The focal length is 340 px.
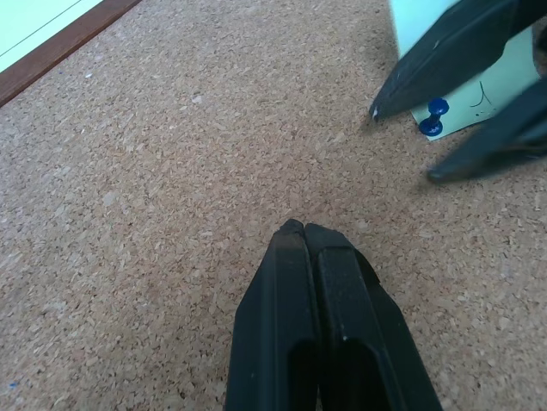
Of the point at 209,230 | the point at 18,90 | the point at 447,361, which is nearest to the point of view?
the point at 447,361

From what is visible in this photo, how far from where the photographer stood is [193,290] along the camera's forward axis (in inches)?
4.01

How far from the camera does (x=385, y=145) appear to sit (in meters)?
0.122

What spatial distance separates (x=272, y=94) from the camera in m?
0.141

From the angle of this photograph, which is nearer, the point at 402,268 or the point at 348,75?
the point at 402,268

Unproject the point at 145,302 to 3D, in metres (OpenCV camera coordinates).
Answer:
(-0.038, 0.029, 0.101)

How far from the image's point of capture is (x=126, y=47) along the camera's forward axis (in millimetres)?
167

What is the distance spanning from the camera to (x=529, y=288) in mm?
93

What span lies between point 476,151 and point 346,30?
0.308 feet

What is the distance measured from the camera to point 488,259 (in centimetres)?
9.8

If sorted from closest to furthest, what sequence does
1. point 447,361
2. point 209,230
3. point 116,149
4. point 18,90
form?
point 447,361
point 209,230
point 116,149
point 18,90

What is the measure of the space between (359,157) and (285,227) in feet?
0.131

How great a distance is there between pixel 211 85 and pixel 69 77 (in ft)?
0.235

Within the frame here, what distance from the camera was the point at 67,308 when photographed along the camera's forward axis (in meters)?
0.103

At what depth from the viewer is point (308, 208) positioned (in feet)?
0.368

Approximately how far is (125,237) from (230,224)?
0.036 meters

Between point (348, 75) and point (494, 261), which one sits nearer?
point (494, 261)

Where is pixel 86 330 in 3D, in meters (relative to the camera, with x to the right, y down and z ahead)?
(-0.055, 0.037, 0.099)

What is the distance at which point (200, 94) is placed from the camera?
14.5cm

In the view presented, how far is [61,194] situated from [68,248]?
0.95 inches

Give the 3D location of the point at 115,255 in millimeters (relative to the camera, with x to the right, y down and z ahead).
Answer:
(-52, 16, 110)

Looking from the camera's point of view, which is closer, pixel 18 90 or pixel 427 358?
pixel 427 358

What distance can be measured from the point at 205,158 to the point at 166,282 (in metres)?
0.048
